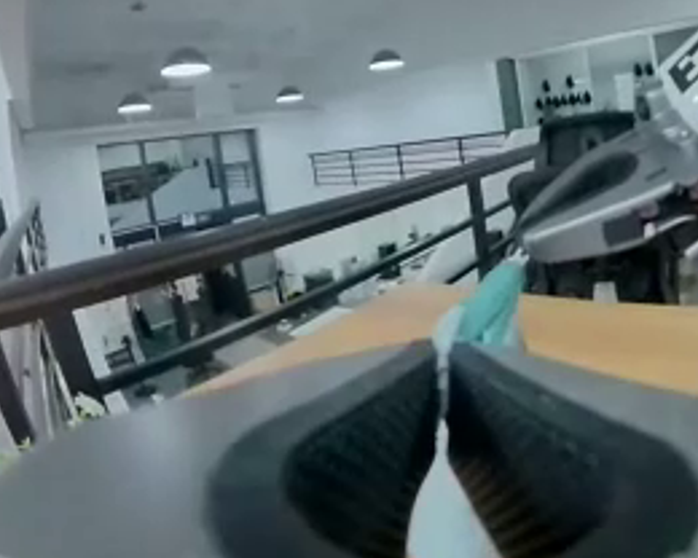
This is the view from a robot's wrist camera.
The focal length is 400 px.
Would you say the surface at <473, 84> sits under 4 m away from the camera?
No.
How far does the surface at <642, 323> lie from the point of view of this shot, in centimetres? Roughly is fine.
About 68 cm.
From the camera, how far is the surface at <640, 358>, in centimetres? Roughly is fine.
Looks like 59 cm.
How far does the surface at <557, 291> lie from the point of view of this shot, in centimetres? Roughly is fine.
I'd estimate 124 cm.
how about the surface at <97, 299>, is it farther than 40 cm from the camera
Yes.
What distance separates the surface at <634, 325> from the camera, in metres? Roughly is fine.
Maybe 0.68 m.
